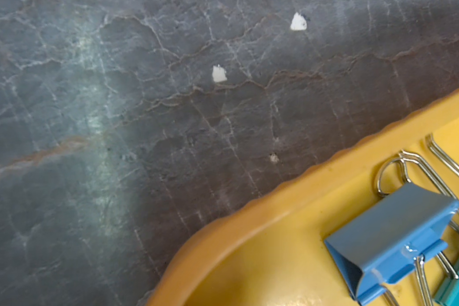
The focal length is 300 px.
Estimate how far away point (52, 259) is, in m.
0.114
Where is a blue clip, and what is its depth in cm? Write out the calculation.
Location: (376, 246)
Edge pixels: (342, 274), (450, 198)
Size in the image = sqrt((450 - 342)^2 + (274 - 198)^2) = 132 px
Physical size ≈ 5.5 cm
Distance from the camera = focal length * physical size / size in the image = 300 * 5.5 / 132 = 12.5 cm
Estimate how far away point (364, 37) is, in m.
0.155
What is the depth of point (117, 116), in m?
0.122
